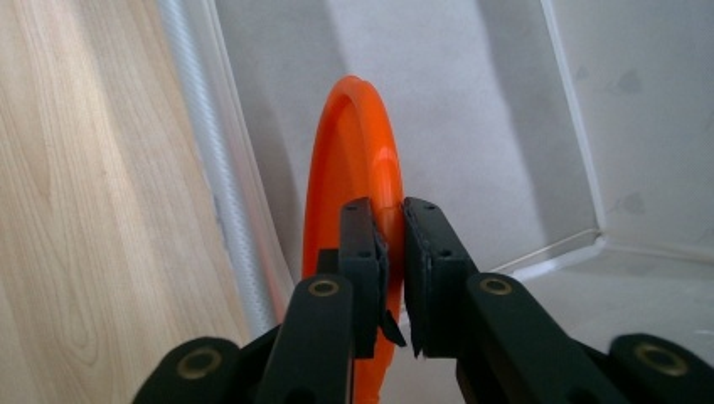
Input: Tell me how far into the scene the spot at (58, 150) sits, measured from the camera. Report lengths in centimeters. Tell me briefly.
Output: The estimated depth of the spot at (58, 150) from the camera is 25.0 cm.
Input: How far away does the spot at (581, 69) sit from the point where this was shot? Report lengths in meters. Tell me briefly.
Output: The camera sees the spot at (581, 69) at a depth of 0.296 m.
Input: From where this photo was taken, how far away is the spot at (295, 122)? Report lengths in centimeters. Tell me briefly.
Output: The spot at (295, 122) lies at roughly 27.5 cm from the camera.
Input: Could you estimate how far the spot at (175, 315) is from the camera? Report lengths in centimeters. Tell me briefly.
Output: The camera sees the spot at (175, 315) at a depth of 26.4 cm.
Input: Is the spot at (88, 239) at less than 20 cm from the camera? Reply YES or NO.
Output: NO
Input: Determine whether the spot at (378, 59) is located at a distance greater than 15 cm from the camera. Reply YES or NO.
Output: YES
